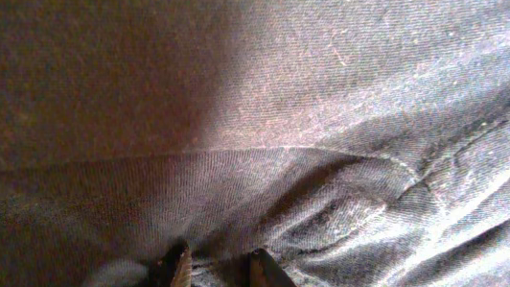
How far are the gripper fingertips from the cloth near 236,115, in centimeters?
4.9
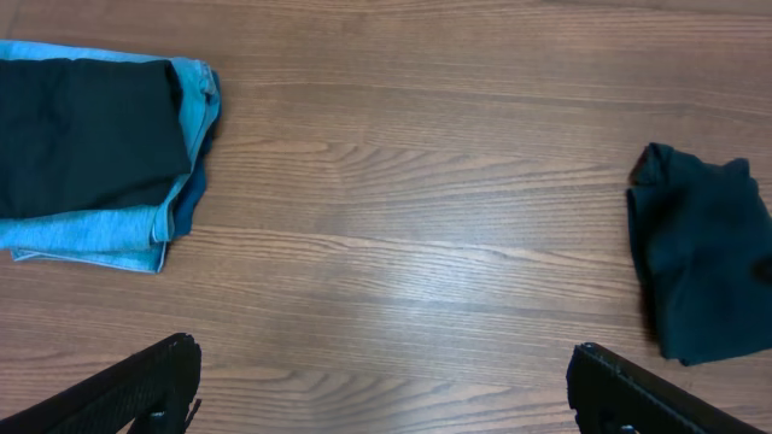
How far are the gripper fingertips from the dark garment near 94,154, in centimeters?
43.6
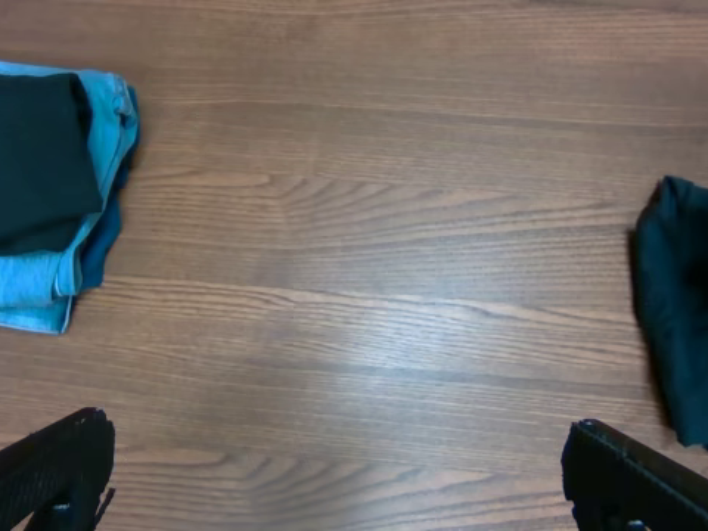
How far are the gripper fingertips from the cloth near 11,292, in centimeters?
43.9
